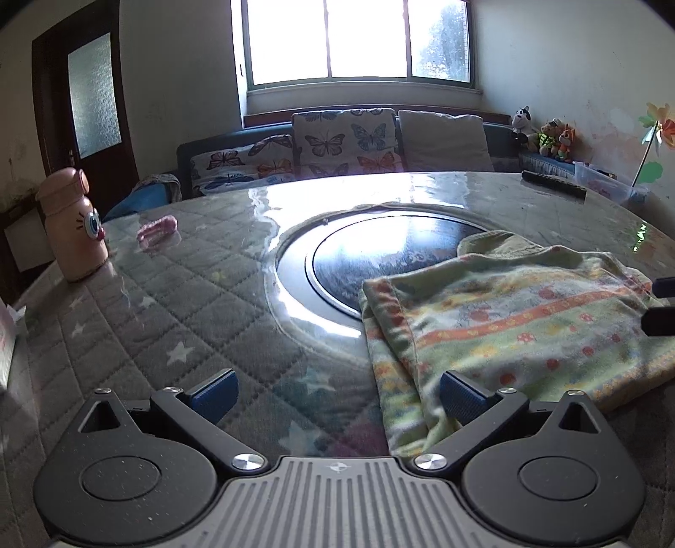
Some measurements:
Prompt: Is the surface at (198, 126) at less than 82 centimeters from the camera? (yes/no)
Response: no

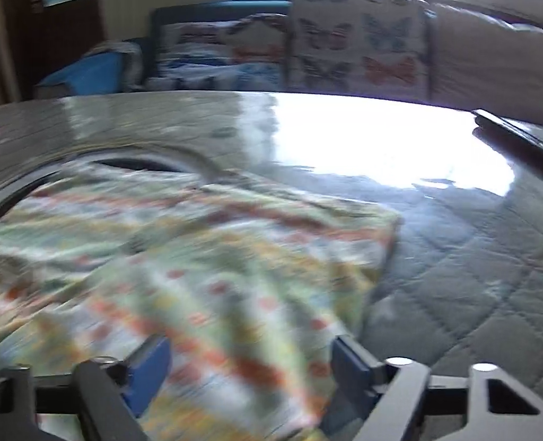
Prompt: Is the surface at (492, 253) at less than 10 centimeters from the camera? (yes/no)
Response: no

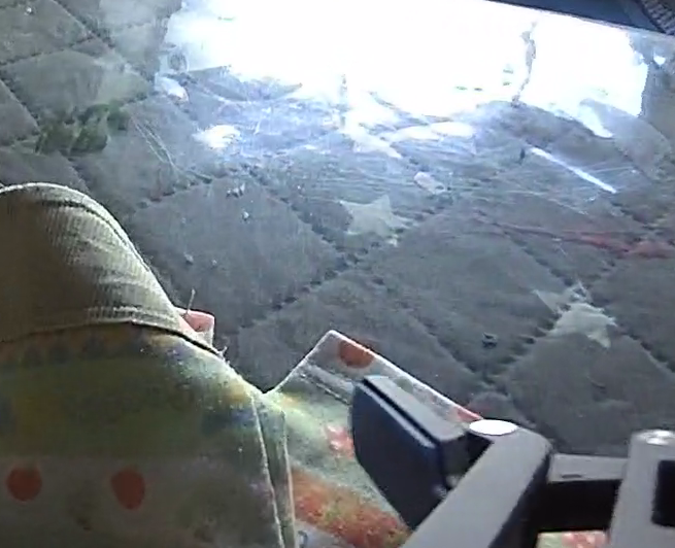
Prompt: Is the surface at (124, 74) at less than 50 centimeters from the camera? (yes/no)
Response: yes

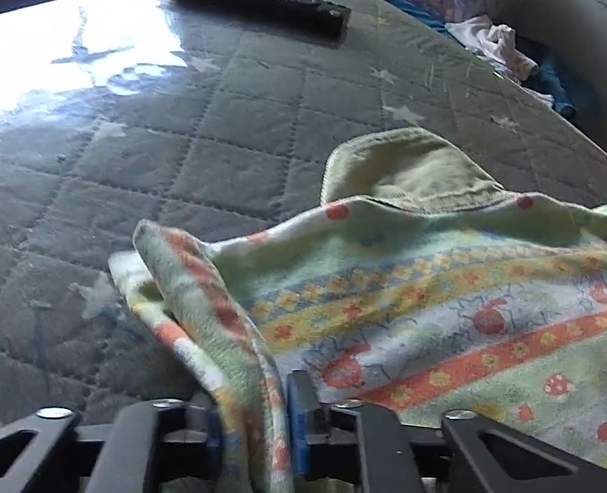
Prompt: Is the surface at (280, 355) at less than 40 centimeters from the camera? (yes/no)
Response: yes

